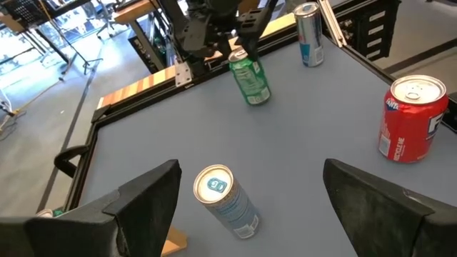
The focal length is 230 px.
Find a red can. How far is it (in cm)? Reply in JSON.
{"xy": [416, 99], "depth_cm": 27.4}
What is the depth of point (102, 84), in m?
3.212
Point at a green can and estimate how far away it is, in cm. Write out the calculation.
Pixel: (246, 68)
Endpoints: (237, 48), (263, 103)
Size in pixels = √((263 − 237)² + (103 − 48)²) = 61 px
True size ≈ 13.7 cm
Depth = focal length × true size ÷ size in pixels = 230 × 13.7 ÷ 61 = 51.7 cm
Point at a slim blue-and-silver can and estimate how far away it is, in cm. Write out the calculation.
Pixel: (307, 11)
Endpoints: (298, 36), (321, 32)
Size in pixels = √((321 − 298)² + (36 − 32)²) = 23 px
True size ≈ 5.3 cm
Depth = focal length × true size ÷ size in pixels = 230 × 5.3 ÷ 23 = 53.0 cm
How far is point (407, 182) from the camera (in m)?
0.339
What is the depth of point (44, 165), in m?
2.325
